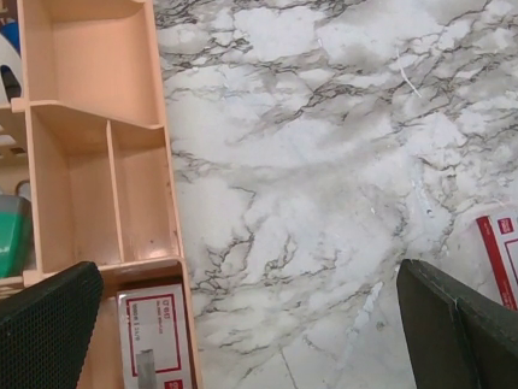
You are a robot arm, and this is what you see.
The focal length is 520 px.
Q: What is the current distance between the fingertips and the peach organizer at <78, 139>, in cm? Roughly is fine. Leave out the unit.
A: 18
